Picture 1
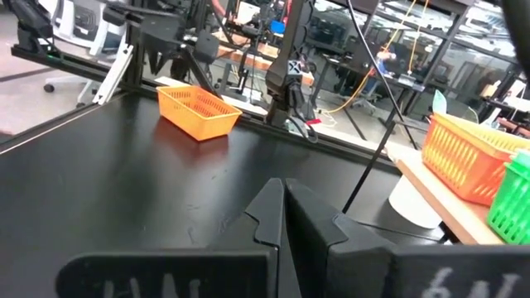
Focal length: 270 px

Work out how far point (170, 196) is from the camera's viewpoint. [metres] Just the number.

0.356

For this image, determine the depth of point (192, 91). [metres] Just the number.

0.596

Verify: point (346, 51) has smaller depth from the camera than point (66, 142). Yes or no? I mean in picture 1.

no

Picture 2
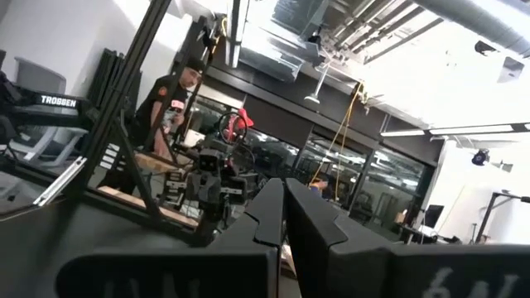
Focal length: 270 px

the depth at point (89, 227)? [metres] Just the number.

0.548

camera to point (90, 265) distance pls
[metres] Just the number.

0.035

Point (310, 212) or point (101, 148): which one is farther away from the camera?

point (101, 148)

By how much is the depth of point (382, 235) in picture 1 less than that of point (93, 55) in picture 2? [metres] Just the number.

2.660

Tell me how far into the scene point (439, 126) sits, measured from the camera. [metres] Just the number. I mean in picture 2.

4.013

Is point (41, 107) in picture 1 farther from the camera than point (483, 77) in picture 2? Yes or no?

no

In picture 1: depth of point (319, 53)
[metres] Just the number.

3.543

